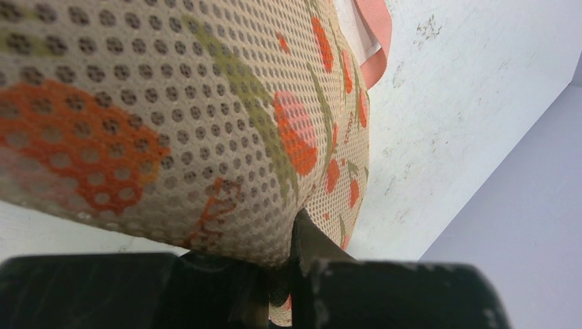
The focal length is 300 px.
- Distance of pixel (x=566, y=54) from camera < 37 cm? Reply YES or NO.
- NO
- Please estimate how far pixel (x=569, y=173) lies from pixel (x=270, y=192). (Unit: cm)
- roughly 81.1 cm
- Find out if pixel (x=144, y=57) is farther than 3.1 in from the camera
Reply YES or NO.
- NO
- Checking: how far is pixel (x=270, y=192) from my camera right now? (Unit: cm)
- roughly 7.5 cm
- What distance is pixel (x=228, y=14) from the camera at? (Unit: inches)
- roughly 2.6 in
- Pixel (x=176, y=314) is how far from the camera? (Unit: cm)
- roughly 3.4 cm
